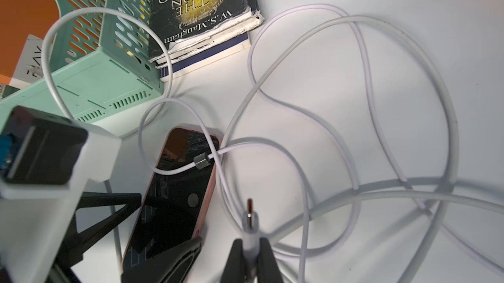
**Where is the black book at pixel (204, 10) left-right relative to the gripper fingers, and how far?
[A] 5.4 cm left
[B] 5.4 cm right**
[A] 5.4 cm left

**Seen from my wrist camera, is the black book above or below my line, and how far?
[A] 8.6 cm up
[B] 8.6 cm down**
[A] 8.6 cm up

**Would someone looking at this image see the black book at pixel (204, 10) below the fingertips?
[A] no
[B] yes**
[A] no

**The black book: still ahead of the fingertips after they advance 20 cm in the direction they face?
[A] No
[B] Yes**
[B] Yes

